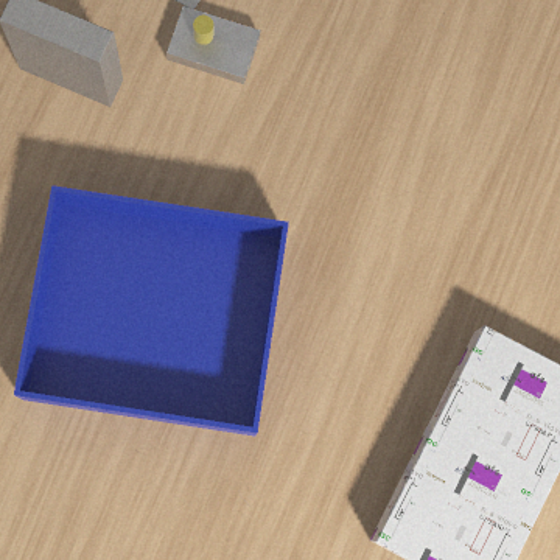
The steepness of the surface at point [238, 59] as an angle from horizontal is 1°.
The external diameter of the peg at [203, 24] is 0.016m.
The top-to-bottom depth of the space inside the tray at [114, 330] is 0.043m.
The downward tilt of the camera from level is 80°.
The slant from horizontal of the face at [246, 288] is 0°.
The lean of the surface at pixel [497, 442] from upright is 90°.
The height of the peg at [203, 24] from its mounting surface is 0.022m.
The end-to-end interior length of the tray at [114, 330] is 0.171m.
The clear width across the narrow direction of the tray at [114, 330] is 0.150m.
